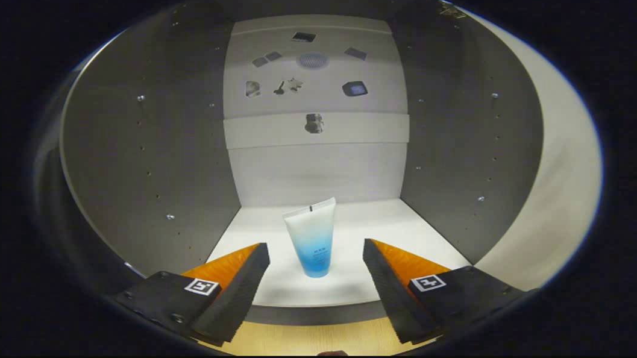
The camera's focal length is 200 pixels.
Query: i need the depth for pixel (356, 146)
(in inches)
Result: 15.6 inches
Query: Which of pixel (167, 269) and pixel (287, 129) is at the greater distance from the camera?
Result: pixel (287, 129)
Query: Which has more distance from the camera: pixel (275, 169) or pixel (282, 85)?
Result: pixel (275, 169)
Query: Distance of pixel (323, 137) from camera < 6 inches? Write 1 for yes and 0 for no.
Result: 0
